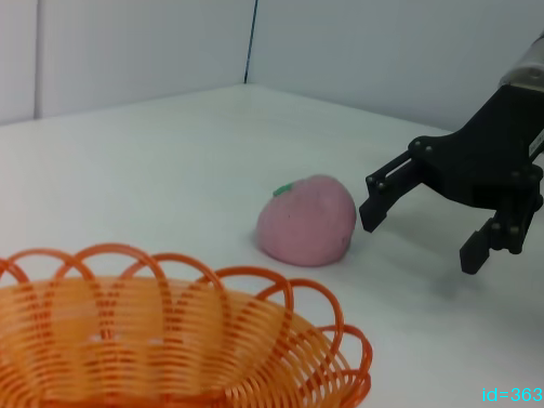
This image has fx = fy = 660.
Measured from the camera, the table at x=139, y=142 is 56.8 cm away.
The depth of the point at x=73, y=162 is 49.7 cm.
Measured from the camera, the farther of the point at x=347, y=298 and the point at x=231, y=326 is the point at x=347, y=298.
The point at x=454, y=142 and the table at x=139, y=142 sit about 28.7 cm from each other.
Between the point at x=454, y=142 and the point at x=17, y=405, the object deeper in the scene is the point at x=454, y=142.
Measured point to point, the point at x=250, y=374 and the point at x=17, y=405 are 8.8 cm apart.
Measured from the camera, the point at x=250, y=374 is 26.6 cm away.
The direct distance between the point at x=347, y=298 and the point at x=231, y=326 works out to 10.1 cm.
